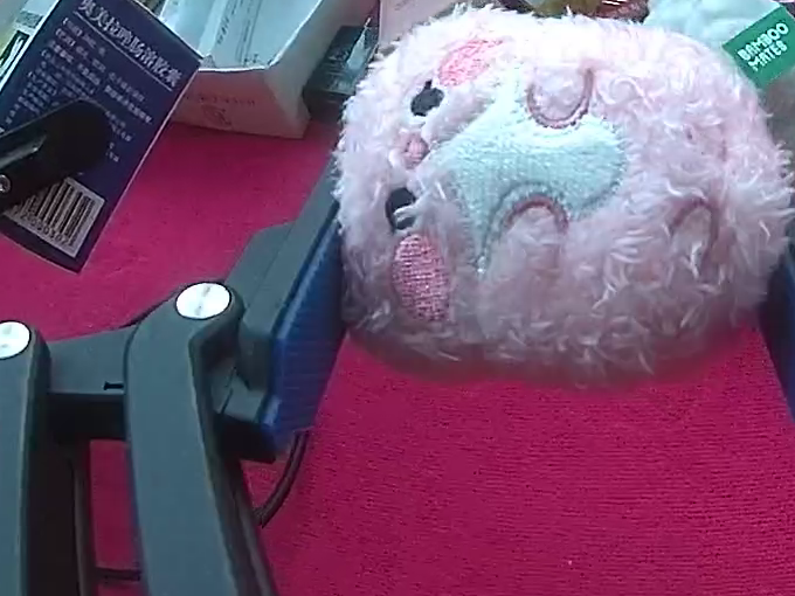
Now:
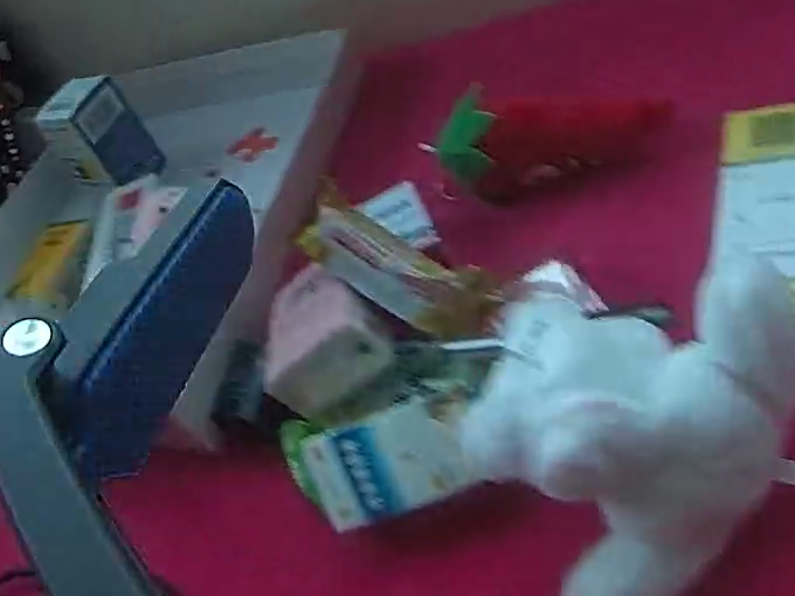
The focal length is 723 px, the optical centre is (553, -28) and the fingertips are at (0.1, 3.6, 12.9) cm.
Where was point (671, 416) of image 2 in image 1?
out of view
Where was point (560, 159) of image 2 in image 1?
out of view
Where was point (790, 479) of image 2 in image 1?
out of view
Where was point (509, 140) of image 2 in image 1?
out of view
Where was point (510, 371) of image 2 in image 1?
out of view
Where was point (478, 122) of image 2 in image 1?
out of view
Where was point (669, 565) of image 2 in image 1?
[781, 224]
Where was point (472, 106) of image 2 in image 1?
out of view
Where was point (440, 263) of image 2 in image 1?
out of view
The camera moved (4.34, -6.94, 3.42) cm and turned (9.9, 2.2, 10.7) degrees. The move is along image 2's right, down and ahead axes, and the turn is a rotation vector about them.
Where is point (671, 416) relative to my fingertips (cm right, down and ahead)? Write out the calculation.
In image 1: out of view, so can't triangulate
Depth ≈ 16.2 cm
Right of the camera ≈ 3.1 cm
Down from the camera ≈ 11.7 cm
From the fingertips = (right, down, depth) - fingertips = (3.1, 11.7, 16.2) - (0.1, 3.6, 12.9) = (3.0, 8.1, 3.3) cm
If I closed now, would that point be between the fingertips? no
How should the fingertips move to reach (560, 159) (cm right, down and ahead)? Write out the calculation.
In image 1: out of view, so can't triangulate
Depth ≈ 33.2 cm
Right of the camera ≈ 0.4 cm
Down from the camera ≈ 8.8 cm
From the fingertips = (right, down, depth) - fingertips = (0.4, 8.8, 33.2) - (0.1, 3.6, 12.9) = (0.3, 5.2, 20.3) cm
If I closed now, would that point be between the fingertips? no
